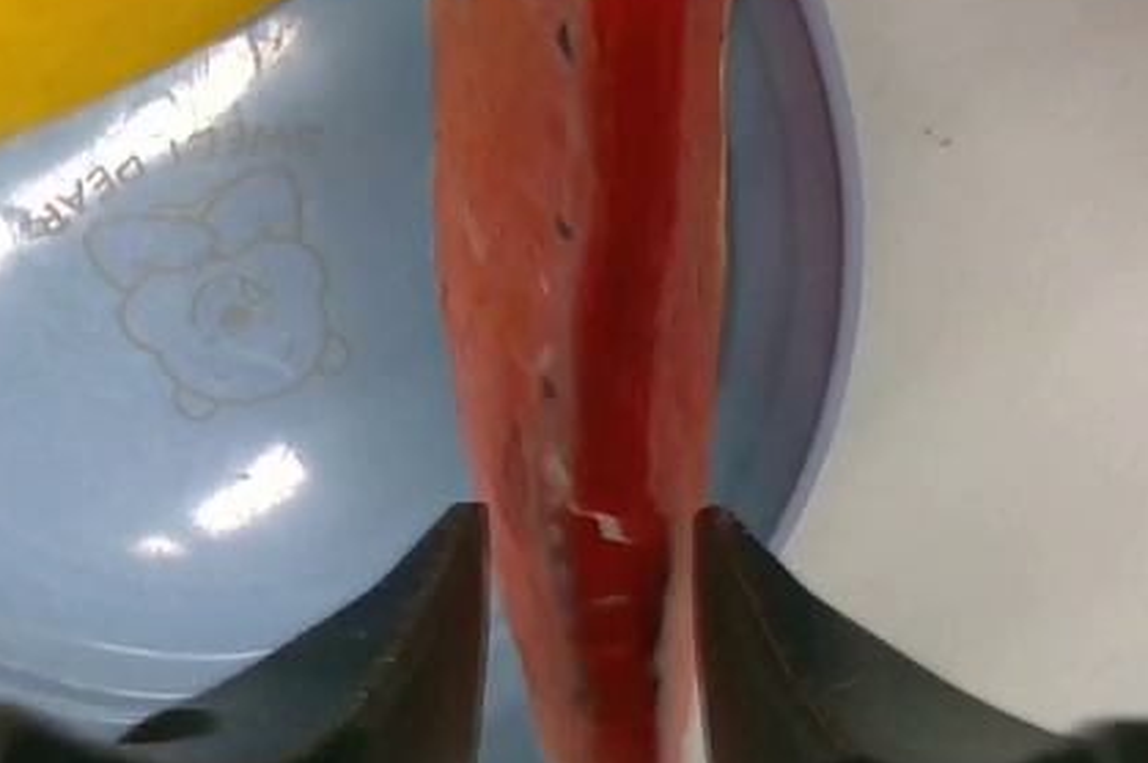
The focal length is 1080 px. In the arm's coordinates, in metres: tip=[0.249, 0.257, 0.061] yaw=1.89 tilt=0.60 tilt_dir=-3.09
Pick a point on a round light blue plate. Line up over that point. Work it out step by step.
Round light blue plate: pixel (83, 410)
Where the gripper would land: (587, 512)
Error right in the image ≈ -0.075 m
Error up in the image ≈ 0.008 m
Image right, in the arm's axes = (cos(yaw), sin(yaw)) = (cos(1.89), sin(1.89)) = (-0.314, 0.949)
Image up, in the arm's axes = (-sin(yaw), cos(yaw)) = (-0.949, -0.314)
Move = error right · image right + error up · image up = -0.075 · (-0.314, 0.949) + 0.008 · (-0.949, -0.314) = (0.016, -0.074) m
Goal = tip + move = (0.249, 0.257) + (0.016, -0.074) = (0.265, 0.183) m
Distance to move = √(0.016² + (-0.074)²) = 0.076 m
Lined up before the move (within 0.02 m)? 0.076 ≥ 0.02, so no
